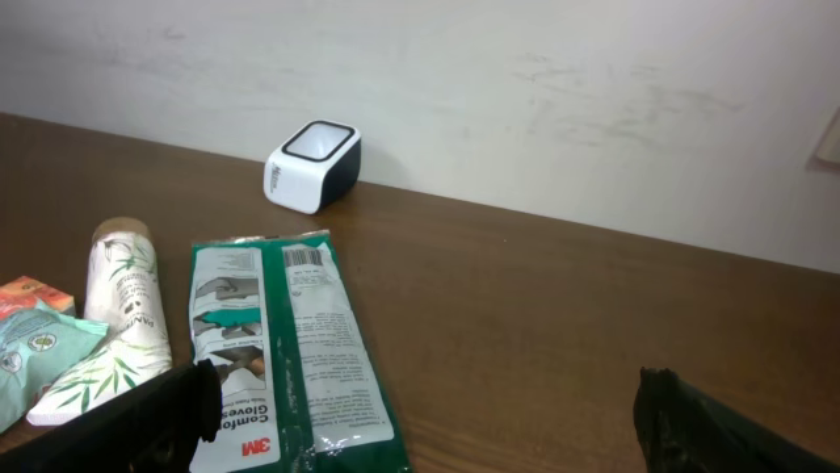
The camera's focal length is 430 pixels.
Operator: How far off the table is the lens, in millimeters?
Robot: 252 mm
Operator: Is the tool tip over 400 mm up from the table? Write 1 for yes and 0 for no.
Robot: 0
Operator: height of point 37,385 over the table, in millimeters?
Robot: 27 mm
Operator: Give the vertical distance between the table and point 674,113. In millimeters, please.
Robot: 167 mm
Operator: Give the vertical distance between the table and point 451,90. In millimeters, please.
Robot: 154 mm
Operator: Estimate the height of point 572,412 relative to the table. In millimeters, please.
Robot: 0 mm
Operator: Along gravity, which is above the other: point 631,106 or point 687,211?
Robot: Point 631,106
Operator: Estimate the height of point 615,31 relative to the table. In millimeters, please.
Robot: 247 mm
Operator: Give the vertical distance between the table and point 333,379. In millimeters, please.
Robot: 17 mm
